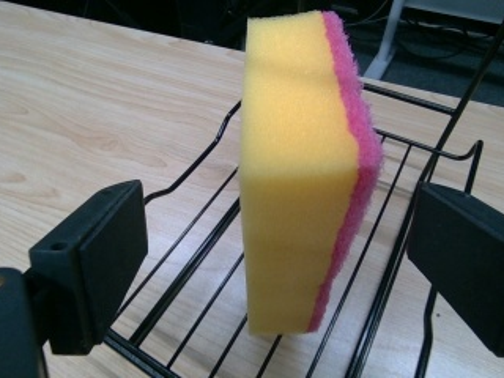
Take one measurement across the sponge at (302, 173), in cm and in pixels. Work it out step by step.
Real size ≈ 2.9 cm
Edges: (240, 173), (378, 173)
Size in the image = 378 - 240 = 138 px
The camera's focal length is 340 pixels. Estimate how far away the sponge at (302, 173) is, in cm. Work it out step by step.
Depth = focal length · real size / size in the image = 340 · 2.9 / 138 = 7.1 cm
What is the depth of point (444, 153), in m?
0.220
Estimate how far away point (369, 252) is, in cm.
21.4
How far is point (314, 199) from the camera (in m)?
0.077
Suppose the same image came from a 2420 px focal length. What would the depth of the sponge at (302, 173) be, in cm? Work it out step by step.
Depth = focal length · real size / size in the image = 2420 · 2.9 / 138 = 50.9 cm
